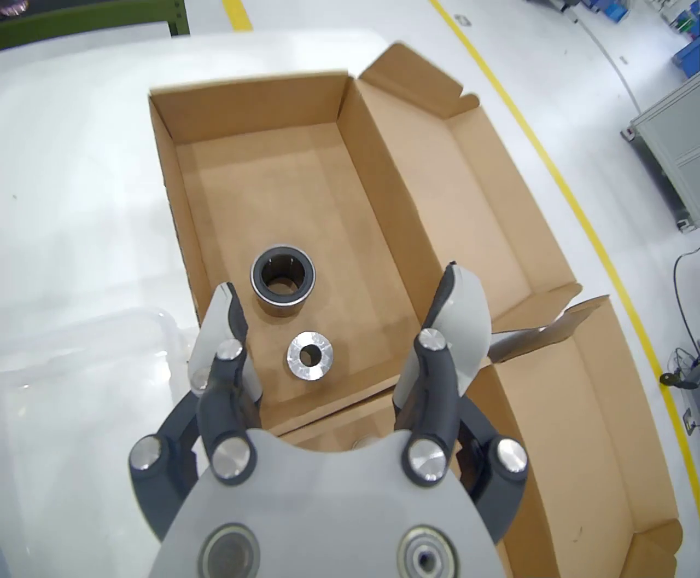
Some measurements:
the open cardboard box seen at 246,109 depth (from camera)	11.2 in
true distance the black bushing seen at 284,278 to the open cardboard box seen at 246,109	7.7 in
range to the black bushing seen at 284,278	10.1 in
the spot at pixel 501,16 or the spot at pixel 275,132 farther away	The spot at pixel 501,16
